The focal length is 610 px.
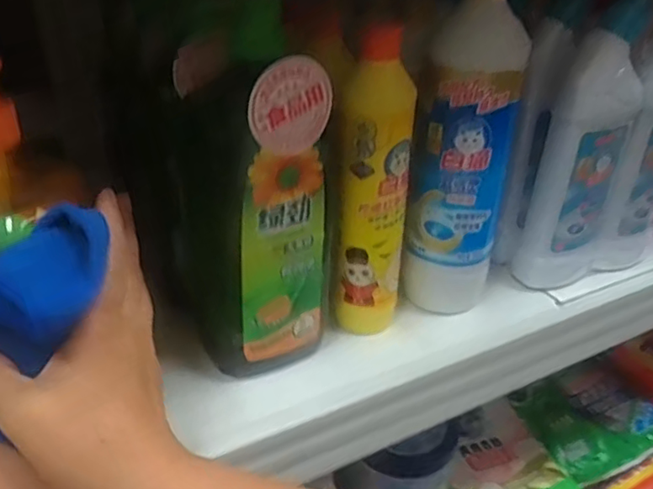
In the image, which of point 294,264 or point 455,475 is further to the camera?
point 455,475

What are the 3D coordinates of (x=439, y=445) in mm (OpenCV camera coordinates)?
(112, 200, 606)

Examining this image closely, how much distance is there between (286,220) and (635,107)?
0.320 meters

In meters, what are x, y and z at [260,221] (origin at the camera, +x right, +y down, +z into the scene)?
(-0.042, -0.015, 0.387)

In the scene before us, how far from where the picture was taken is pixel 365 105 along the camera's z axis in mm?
408

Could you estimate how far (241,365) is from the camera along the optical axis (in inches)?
17.16

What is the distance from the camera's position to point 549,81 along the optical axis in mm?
498

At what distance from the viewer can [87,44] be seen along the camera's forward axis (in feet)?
2.473

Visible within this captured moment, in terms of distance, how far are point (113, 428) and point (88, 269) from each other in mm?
79

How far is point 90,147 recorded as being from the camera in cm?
78.4

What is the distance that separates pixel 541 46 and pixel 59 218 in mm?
405

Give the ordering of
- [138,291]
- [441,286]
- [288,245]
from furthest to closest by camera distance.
[441,286], [288,245], [138,291]

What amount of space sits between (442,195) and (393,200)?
51 mm

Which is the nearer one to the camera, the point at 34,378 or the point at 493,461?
the point at 34,378

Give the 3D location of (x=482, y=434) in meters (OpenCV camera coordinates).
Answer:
(0.209, 0.255, 0.818)

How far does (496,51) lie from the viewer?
42.9cm

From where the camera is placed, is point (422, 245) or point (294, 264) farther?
point (422, 245)

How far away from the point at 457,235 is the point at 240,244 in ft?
0.598

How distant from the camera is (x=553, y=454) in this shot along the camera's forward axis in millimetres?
810

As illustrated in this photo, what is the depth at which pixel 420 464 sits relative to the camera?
0.612 metres

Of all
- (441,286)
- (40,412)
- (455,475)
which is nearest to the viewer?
(40,412)

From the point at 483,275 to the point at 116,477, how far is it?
33.8 centimetres

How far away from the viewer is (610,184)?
531 millimetres
